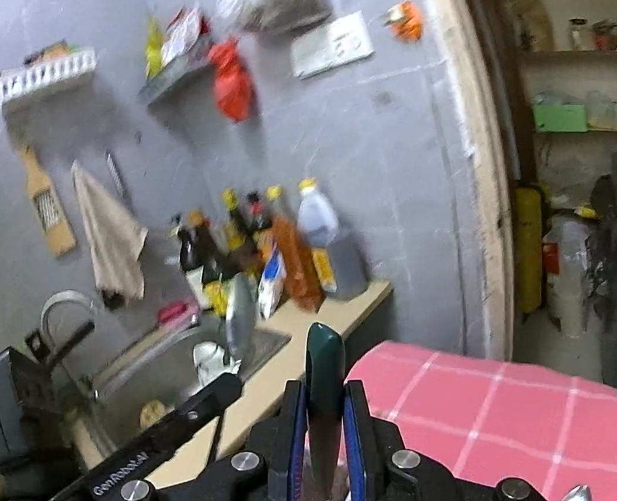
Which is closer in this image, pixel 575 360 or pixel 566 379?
pixel 566 379

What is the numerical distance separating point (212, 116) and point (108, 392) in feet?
2.362

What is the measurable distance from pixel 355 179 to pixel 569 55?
145.4 cm

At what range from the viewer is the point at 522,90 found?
1.291 m

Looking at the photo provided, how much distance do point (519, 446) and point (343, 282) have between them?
1.544 feet

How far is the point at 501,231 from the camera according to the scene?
569 mm

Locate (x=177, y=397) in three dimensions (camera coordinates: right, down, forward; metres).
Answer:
(-0.333, 0.360, 0.802)

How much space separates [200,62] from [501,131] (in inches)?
24.94

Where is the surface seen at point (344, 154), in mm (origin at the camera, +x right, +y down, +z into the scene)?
(68, -189, 684)

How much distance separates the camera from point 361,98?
0.603m

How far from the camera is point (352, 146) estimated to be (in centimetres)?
66.4

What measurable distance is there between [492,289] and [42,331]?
895 mm

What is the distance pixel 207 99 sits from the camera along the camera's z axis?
851mm

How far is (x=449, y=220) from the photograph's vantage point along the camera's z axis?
0.605 metres

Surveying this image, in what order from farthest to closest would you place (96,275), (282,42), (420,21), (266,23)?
(96,275)
(282,42)
(266,23)
(420,21)

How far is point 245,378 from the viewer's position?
22.85 inches

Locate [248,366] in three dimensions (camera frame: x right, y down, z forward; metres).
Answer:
(-0.109, 0.206, 0.616)

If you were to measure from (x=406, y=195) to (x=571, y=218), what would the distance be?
1.207 meters

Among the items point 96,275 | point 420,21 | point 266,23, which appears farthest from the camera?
point 96,275

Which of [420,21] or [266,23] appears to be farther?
[266,23]

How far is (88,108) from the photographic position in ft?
2.411

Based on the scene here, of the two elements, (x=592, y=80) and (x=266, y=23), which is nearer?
(x=266, y=23)

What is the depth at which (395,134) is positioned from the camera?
59.7cm
